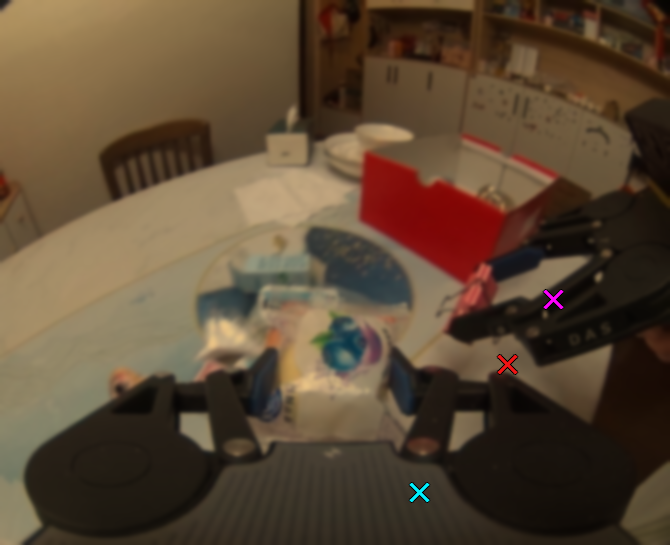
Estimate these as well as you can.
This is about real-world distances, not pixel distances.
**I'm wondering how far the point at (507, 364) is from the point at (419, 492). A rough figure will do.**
11 inches.

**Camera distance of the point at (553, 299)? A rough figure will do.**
5 inches.

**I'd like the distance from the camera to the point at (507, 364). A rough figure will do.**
11 inches.

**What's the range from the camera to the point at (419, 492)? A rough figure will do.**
2 inches.

